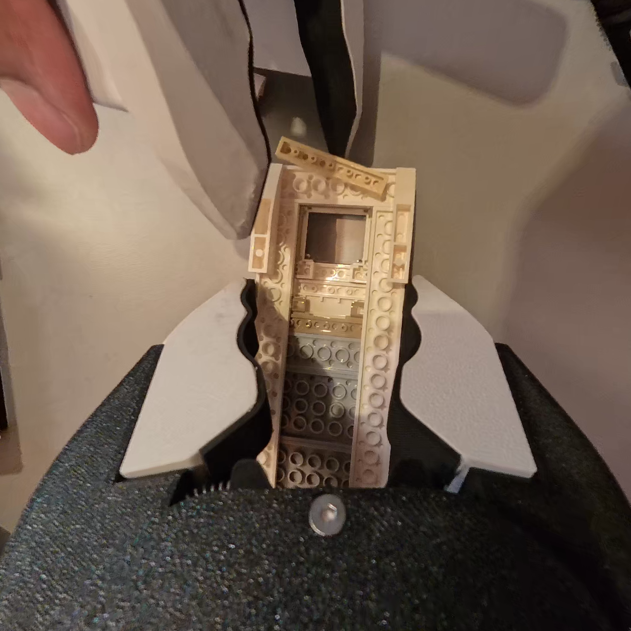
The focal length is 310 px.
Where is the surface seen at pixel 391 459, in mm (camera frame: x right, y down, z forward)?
(32, 60, 131)

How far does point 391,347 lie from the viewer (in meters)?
0.129

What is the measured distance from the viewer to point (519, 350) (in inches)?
5.46

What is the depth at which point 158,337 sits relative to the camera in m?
0.161

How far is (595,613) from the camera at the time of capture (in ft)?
0.132

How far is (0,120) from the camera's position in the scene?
0.167 meters

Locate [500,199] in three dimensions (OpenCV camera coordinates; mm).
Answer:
(85, -54, 137)

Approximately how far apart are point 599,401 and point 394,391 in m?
0.124

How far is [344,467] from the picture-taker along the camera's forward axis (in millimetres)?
136

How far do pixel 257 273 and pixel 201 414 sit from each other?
7.3 cm

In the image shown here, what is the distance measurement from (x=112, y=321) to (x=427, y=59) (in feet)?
0.653

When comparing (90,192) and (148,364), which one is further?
(90,192)

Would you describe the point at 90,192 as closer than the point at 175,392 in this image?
No

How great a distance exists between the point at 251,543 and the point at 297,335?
9.3 centimetres

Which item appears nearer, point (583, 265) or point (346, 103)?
point (346, 103)

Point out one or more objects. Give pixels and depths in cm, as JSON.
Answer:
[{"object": "thin tan plate", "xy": [332, 168], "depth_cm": 12.6}, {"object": "white table", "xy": [481, 212], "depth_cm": 13.8}]

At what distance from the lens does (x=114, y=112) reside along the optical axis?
0.523 ft

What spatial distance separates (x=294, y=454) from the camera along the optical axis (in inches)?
5.55
